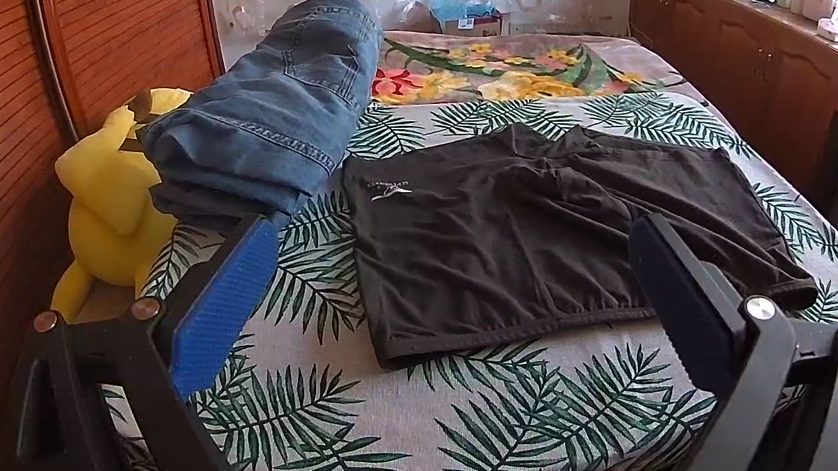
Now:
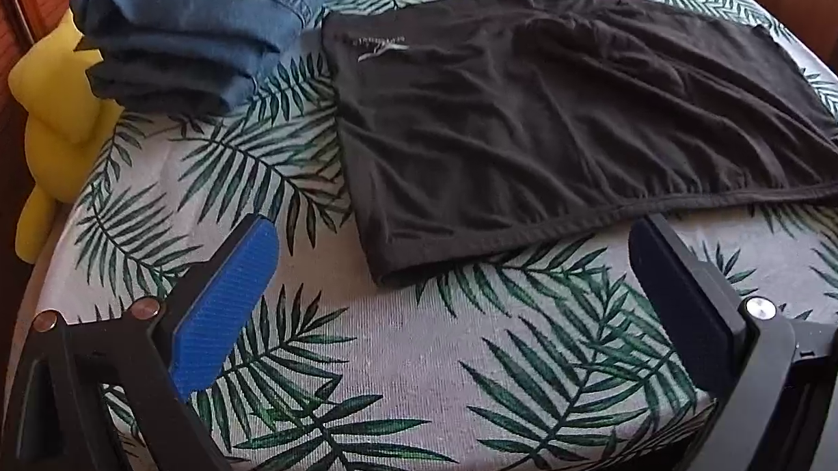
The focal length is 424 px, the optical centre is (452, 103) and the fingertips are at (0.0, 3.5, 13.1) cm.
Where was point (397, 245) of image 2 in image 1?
[395, 342]
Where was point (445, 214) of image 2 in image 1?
[430, 323]
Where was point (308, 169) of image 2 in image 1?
[333, 285]
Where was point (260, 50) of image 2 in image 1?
[297, 195]
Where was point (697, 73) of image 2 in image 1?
[646, 206]
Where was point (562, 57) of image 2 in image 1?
[531, 201]
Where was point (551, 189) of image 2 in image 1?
[509, 306]
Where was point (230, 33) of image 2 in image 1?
[274, 181]
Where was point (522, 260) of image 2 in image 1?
[483, 354]
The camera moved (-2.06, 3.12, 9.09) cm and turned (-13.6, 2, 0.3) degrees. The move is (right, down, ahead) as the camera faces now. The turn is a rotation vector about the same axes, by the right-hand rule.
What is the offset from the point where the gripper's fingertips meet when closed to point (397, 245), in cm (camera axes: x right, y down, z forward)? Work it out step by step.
Match in image 1: (395, 342)
Lens distortion: too large to triangulate
Estimated depth ≈ 18.5 cm
Right of the camera ≈ -2.5 cm
Down from the camera ≈ 6.5 cm
Offset = (right, down, depth) − fingertips = (-2.5, 6.5, 18.5) − (0.0, 3.5, 13.1) = (-2.5, 3.0, 5.4) cm
Is that point where the fingertips would close? no
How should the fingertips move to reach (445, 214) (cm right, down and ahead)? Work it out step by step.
Match in image 1: (430, 323)
Lens distortion: large, but it mostly cancels out here
With the camera's turn undone = (430, 323) rotated by (13.6, -2, -0.3) degrees = (418, 208)
Parallax in x = 418 − 445 = -27 px
Pixels from centre = 418 − 452 = -34 px
Depth = (focal length × move right − pixels from centre × move ahead) / parallax = (424 × (-2.06) − (-34) × 9.09) / (-27) = (-873.44 − (-309.06)) / (-27) = -564.38 / (-27) = 20.9 cm
Right of the camera = (x − centre x) × depth / focal length = (445 − 452) × 20.9 / 424 = -0.3 cm
Down from the camera = (y − centre y) × depth / focal length = (214 − 103) × 20.9 / 424 = 5.5 cm
Offset = (right, down, depth) − fingertips = (-0.3, 5.5, 20.9) − (0.0, 3.5, 13.1) = (-0.3, 2.0, 7.8) cm
Is that point where the fingertips would close? no
